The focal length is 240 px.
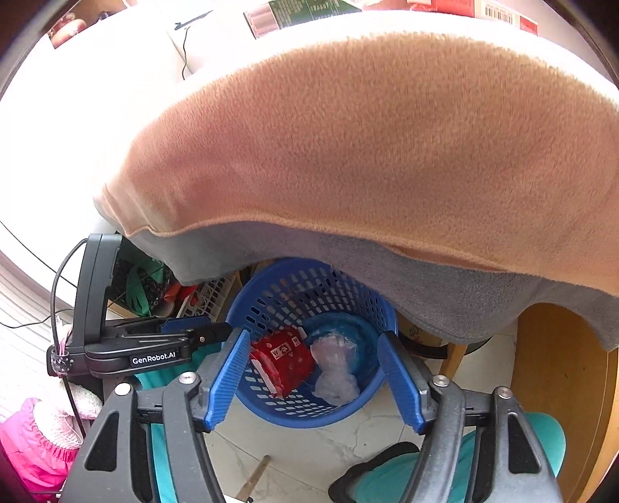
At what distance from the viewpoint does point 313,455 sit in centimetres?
52.8

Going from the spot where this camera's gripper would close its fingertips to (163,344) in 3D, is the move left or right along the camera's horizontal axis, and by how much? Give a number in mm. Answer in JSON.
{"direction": "left", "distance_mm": 100}

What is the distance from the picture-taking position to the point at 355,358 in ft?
1.31

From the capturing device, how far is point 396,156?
0.09 meters

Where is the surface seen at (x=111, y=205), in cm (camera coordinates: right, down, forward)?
(-25.5, -8.0, 21.7)

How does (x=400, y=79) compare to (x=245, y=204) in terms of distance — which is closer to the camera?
(x=400, y=79)

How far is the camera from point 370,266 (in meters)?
0.20

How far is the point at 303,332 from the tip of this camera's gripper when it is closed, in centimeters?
34.6

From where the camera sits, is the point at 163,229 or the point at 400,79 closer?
the point at 400,79

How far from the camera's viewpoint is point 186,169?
14.2cm

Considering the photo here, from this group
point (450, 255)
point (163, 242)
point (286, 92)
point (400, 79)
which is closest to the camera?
point (400, 79)

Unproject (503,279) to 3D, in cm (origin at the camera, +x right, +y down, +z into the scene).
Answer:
(13.0, 0.8, 12.3)

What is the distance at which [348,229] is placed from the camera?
0.14m

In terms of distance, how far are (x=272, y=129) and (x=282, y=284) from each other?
1.001 feet

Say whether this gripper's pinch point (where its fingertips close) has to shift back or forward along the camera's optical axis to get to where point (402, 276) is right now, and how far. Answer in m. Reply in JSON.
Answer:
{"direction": "forward", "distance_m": 0.052}

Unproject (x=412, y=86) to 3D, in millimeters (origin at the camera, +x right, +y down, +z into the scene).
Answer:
(37, -66, 62)

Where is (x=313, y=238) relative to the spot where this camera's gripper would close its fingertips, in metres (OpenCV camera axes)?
(0.001, -0.063, 0.077)

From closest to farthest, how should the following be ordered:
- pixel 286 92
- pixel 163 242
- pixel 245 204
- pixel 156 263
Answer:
1. pixel 286 92
2. pixel 245 204
3. pixel 163 242
4. pixel 156 263

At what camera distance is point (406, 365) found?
0.277 feet

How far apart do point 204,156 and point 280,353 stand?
32.9 centimetres

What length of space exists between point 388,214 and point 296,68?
85mm

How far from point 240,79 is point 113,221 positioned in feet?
0.96

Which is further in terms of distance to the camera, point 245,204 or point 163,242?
point 163,242

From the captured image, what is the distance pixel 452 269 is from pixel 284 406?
0.30 metres

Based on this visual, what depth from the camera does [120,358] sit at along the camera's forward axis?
10.7 centimetres

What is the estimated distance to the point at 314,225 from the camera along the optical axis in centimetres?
14.5
